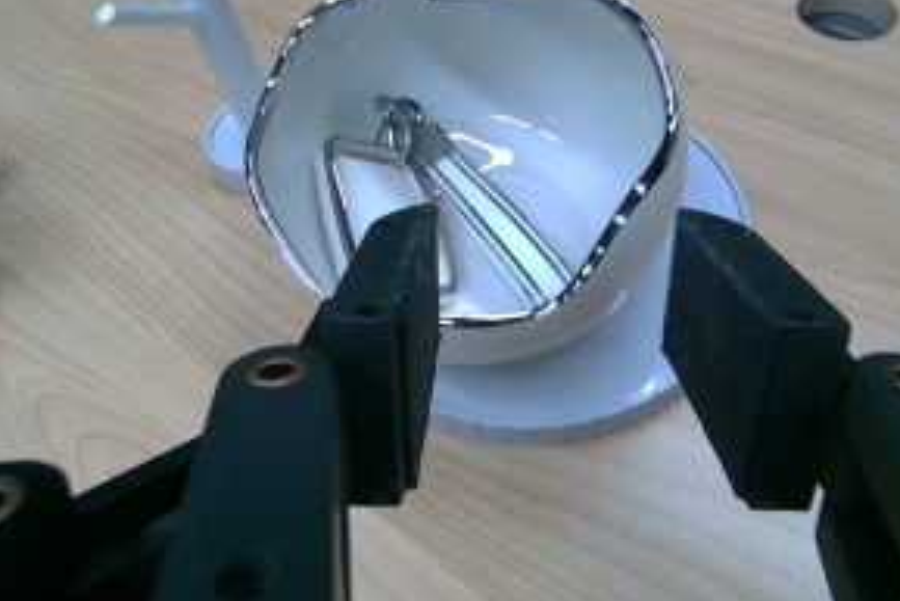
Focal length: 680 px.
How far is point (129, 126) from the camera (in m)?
0.36
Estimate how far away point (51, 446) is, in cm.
25.1
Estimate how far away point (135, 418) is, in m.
0.26
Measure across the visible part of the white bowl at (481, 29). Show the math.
True size ≈ 13.2 cm
Opposite edges: (288, 44), (654, 245)
Size in the image = √((654 − 288)² + (245 − 44)²) = 418 px
